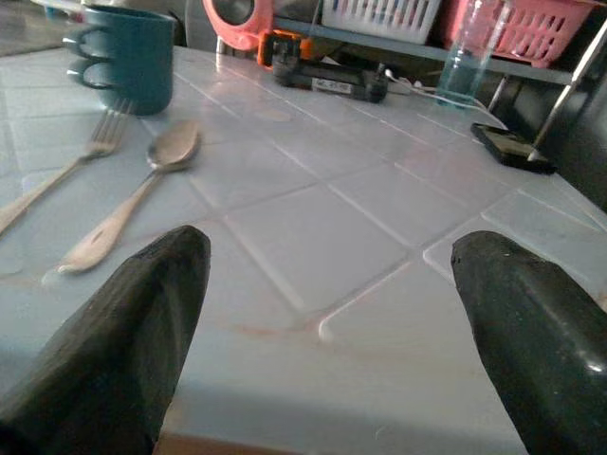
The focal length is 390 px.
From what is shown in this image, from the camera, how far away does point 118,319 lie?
61mm

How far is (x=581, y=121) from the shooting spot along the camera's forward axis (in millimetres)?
791

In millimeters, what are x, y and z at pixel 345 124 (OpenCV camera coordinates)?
(55, -128, 500)

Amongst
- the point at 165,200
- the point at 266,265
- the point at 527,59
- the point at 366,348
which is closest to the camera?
the point at 366,348

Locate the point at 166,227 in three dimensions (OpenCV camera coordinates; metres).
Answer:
(-0.086, 0.003, 0.239)

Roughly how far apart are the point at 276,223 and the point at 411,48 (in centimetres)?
64.9

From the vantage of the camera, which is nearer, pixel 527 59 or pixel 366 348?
pixel 366 348

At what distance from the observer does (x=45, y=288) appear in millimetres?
180

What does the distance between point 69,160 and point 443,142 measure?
435 millimetres

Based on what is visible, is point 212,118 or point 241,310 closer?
point 241,310

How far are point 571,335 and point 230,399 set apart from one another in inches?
5.09

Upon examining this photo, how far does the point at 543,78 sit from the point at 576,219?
531 millimetres

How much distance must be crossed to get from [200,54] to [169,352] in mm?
802

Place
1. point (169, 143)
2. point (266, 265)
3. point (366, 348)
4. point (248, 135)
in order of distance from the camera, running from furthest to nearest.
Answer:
1. point (248, 135)
2. point (169, 143)
3. point (266, 265)
4. point (366, 348)

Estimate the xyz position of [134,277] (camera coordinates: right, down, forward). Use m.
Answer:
(-0.031, 0.010, 0.070)

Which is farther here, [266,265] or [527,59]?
[527,59]

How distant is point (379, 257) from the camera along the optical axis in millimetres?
254

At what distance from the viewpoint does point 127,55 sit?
1.151ft

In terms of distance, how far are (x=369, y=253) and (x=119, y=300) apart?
20.5cm

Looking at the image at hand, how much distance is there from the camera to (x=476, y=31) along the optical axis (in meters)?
0.663

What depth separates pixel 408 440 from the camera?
155 millimetres

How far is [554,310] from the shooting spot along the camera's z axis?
2.52 inches

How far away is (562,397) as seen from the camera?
0.061 meters
